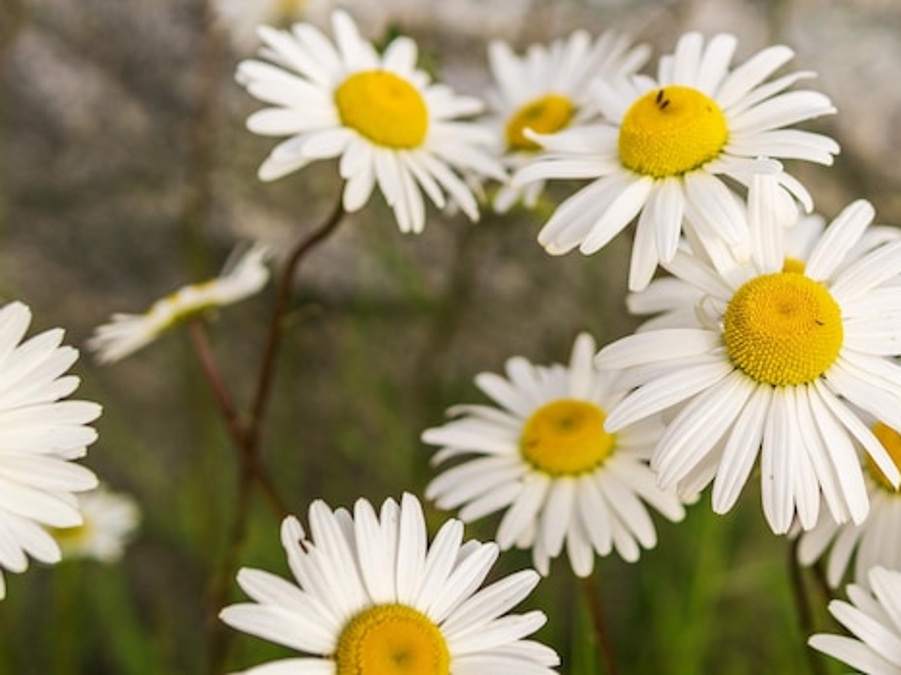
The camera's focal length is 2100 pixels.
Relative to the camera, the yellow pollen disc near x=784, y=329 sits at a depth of 11 inches.
